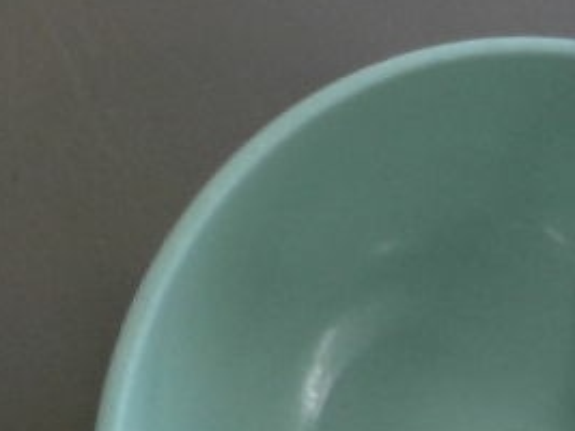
Question: Depth to pixel (x=433, y=216), please. Measure in cm. Answer in JSON.
Answer: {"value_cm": 19.8}

Question: How far is pixel (x=433, y=216) away from pixel (x=136, y=167), in cm? Answer in JSON.
Answer: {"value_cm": 6.0}

Question: the depth at pixel (x=545, y=268), in cm? Answer in JSON.
Answer: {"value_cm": 20.6}

Question: Using depth, how far is pixel (x=102, y=345) from pixel (x=205, y=70), in cm? Answer in JSON.
Answer: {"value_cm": 6.1}

Question: Compute the depth of pixel (x=102, y=345) in camera coordinates. Measure in cm. Answer in JSON.
Answer: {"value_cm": 19.6}

